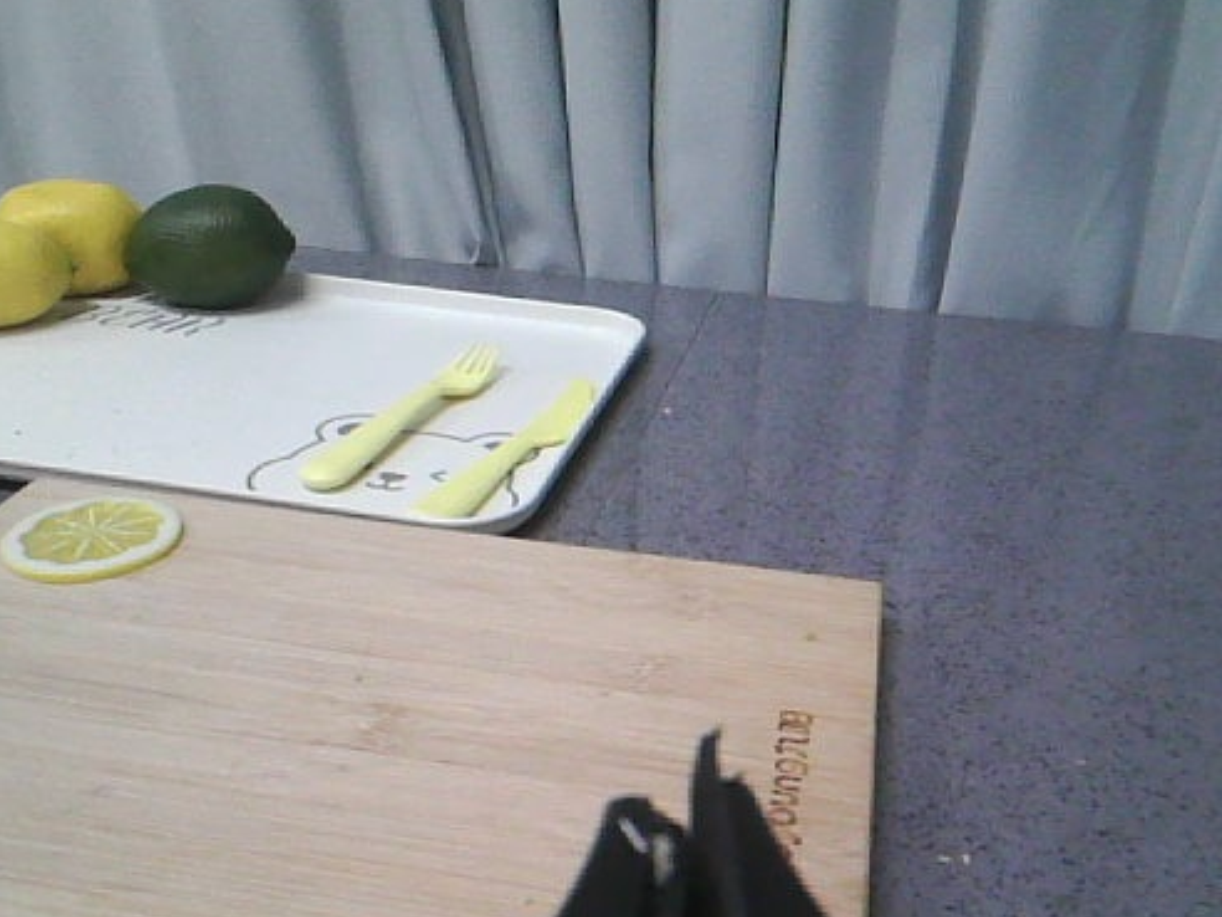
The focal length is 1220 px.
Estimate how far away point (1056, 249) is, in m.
0.744
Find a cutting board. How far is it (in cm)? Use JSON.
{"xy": [239, 813], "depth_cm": 32.7}
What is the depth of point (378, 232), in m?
0.833
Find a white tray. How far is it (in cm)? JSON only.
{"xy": [140, 391], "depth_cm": 59.7}
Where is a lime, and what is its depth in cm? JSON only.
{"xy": [212, 244], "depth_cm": 66.5}
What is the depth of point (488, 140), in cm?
77.9
